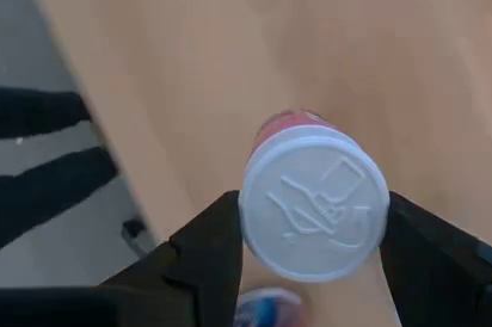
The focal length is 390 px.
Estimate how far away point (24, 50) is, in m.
1.365
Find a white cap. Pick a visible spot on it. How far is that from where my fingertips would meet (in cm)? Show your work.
Where the fingertips would meet: at (316, 206), depth ≈ 10.9 cm
White cap: at (313, 201), depth ≈ 9.7 cm
Forward = object depth - fingertip depth = 9.7 - 10.9 = -1.2 cm
Right of the fingertips ≈ -0.2 cm
Down from the fingertips ≈ -0.3 cm
Straight-line distance = √(forward² + right² + down²) = √((-1.2)² + (-0.2)² + (-0.3)²) = 1.3 cm
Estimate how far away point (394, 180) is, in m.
0.196
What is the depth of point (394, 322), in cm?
21.0
